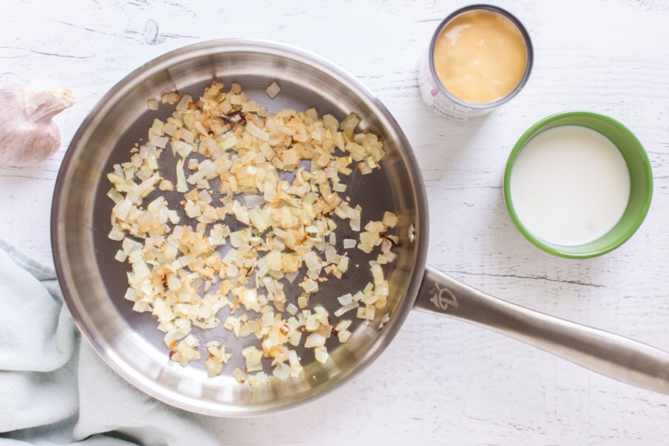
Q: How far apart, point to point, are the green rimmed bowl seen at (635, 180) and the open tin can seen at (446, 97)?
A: 14.6 cm
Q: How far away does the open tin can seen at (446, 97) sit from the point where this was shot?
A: 51.3 cm
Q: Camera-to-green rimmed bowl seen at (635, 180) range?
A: 54.1 cm
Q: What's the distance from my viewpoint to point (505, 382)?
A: 57.6 cm
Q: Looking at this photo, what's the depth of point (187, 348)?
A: 56.8 cm
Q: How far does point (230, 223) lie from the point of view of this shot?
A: 56.7 cm
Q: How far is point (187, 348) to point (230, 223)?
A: 9.5 cm
